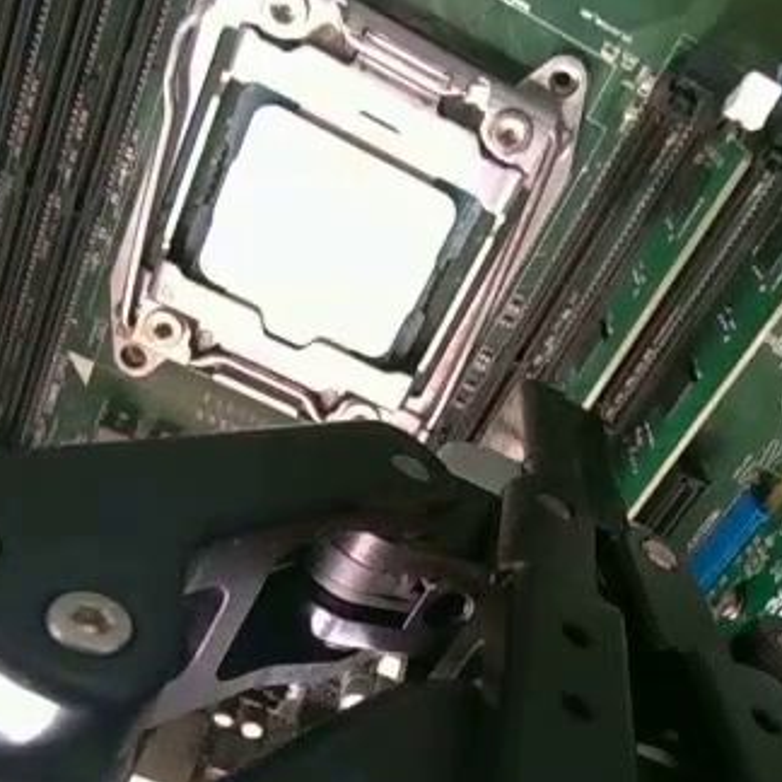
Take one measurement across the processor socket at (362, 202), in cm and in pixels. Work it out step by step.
True size ≈ 7.7 cm
Opposite edges: (158, 150), (532, 247)
Size in pixels = √((532 − 158)² + (247 − 150)²) = 386 px
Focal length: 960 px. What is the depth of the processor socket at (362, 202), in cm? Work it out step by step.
Depth = focal length × true size / size in pixels = 960 × 7.7 / 386 = 19.2 cm
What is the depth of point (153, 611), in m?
0.08
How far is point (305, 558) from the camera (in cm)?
11.2
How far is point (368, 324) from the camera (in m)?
0.20
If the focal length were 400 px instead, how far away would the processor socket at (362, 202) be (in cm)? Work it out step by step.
Depth = focal length × true size / size in pixels = 400 × 7.7 / 386 = 8.0 cm
